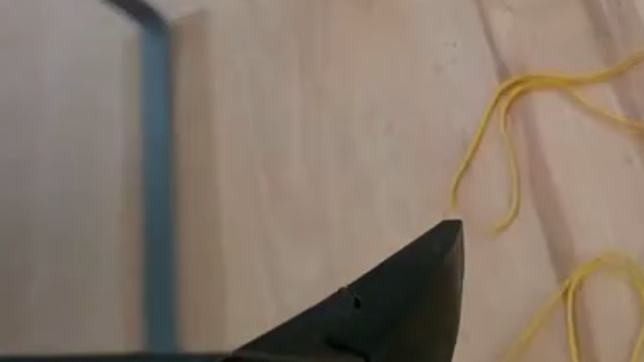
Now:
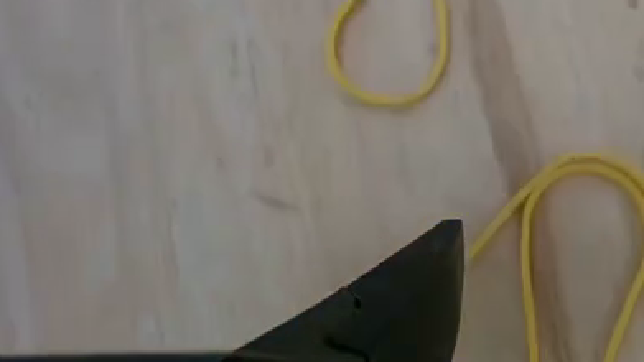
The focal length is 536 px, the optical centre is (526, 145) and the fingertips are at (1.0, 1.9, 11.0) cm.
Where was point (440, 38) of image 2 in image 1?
[513, 189]
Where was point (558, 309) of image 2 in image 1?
[592, 356]
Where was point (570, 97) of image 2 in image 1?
[594, 221]
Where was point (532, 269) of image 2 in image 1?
[575, 328]
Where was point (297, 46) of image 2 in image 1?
[431, 198]
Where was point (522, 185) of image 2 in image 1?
[566, 277]
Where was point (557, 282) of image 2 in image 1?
[591, 338]
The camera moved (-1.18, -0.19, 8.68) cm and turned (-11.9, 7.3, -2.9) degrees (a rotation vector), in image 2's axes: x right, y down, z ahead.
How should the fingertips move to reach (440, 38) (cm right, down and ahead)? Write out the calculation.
Same point in image 1: (513, 189)
Lens distortion: small
With the camera's turn undone = (513, 189) rotated by (11.9, -7.3, 2.9) degrees = (444, 74)
Parallax in y = 74 − 38 = 36 px
Pixels from centre = 74 − 145 = -71 px
Depth = (focal length × move down − pixels from centre × move ahead) ÷ parallax = (536 × (-0.19) − (-71) × 8.68) ÷ 36 = (-101.84 − (-616.28)) ÷ 36 = 514.44 ÷ 36 = 14.3 cm
Right of the camera = (x − centre x) × depth ÷ focal length = (440 − 526) × 14.3 ÷ 536 = -2.3 cm
Down from the camera = (y − centre y) × depth ÷ focal length = (38 − 145) × 14.3 ÷ 536 = -2.9 cm
Offset = (right, down, depth) − fingertips = (-2.3, -2.9, 14.3) − (1.0, 1.9, 11.0) = (-3.3, -4.8, 3.3) cm
Between the fingers? no
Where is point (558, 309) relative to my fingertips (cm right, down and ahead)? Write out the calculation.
Same point in image 1: (592, 356)
Lens distortion: small
With the camera's turn undone = (592, 356) rotated by (11.9, -7.3, 2.9) degrees = (514, 236)
Parallax in y = 236 − 309 = -73 px
Pixels from centre = 236 − 145 = 91 px
Depth = (focal length × move down − pixels from centre × move ahead) ÷ parallax = (536 × (-0.19) − 91 × 8.68) ÷ (-73) = (-101.84 − 789.88) ÷ (-73) = -891.72 ÷ (-73) = 12.2 cm
Right of the camera = (x − centre x) × depth ÷ focal length = (558 − 526) × 12.2 ÷ 536 = 0.7 cm
Down from the camera = (y − centre y) × depth ÷ focal length = (309 − 145) × 12.2 ÷ 536 = 3.7 cm
Offset = (right, down, depth) − fingertips = (0.7, 3.7, 12.2) − (1.0, 1.9, 11.0) = (-0.3, 1.8, 1.2) cm
Between the fingers? no
